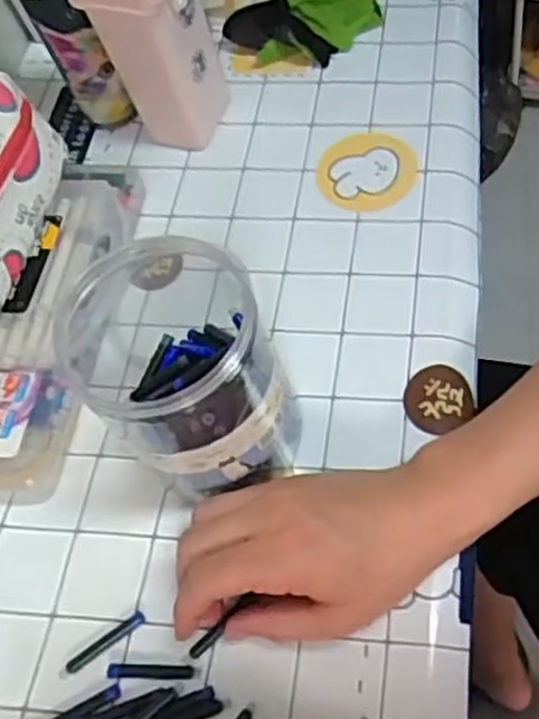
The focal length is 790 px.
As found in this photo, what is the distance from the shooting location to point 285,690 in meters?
0.452

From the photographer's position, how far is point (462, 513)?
0.422 metres

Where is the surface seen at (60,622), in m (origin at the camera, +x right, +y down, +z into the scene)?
(-0.116, 0.149, 0.498)

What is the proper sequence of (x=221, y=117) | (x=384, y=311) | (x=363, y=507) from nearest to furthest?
(x=363, y=507) < (x=384, y=311) < (x=221, y=117)

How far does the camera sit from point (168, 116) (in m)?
0.635

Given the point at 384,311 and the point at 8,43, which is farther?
the point at 8,43

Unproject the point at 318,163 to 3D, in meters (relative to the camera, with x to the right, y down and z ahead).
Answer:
(0.042, -0.161, 0.630)

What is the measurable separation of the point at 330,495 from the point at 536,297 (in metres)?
1.193

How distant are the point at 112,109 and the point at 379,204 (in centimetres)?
24.0

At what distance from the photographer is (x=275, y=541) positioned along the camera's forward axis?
414 millimetres

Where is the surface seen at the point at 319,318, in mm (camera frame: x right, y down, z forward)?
(38, -31, 559)

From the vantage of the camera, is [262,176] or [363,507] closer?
[363,507]

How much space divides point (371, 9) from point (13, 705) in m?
0.595

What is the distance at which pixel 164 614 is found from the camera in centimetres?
48.7

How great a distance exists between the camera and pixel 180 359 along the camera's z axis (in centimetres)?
47.7

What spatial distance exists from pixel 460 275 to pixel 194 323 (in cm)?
19.6

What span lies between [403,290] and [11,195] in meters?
0.267

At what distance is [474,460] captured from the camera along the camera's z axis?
0.427 metres

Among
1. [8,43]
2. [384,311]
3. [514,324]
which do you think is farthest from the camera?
[514,324]

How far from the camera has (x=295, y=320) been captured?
0.561 meters

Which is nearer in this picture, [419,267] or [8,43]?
[419,267]

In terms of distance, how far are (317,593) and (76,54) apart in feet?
1.449

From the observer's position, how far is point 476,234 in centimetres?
57.6
